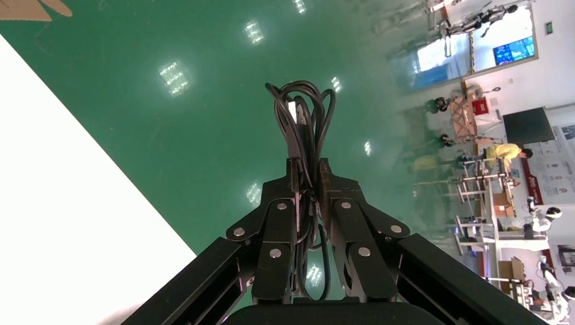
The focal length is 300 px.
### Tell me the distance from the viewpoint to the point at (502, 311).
Roughly 0.069 m from the viewpoint.

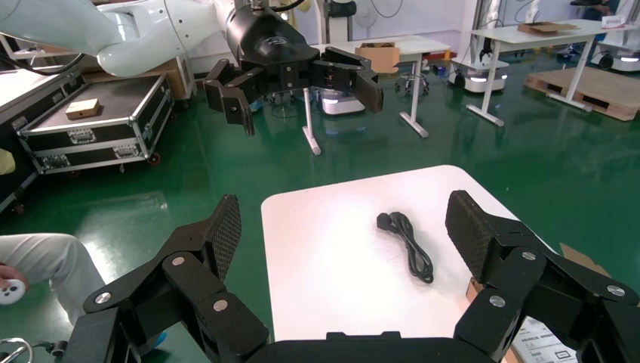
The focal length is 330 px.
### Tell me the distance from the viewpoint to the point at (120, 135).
Roughly 2.255 m from the viewpoint.

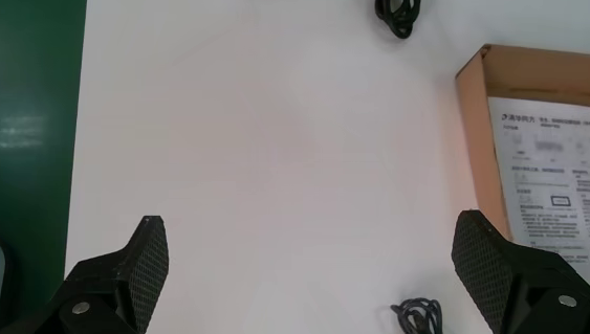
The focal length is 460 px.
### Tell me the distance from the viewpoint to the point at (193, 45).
Roughly 0.422 m from the viewpoint.

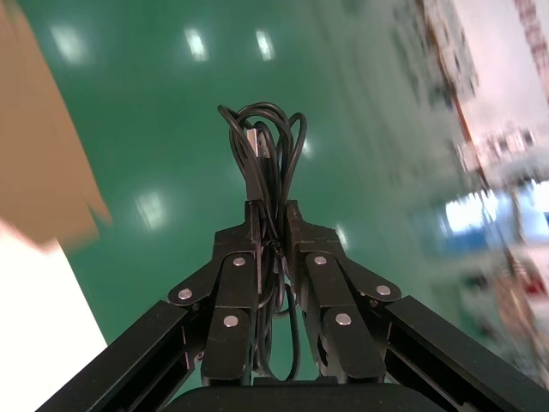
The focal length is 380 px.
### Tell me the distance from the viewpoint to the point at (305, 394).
Roughly 0.065 m from the viewpoint.

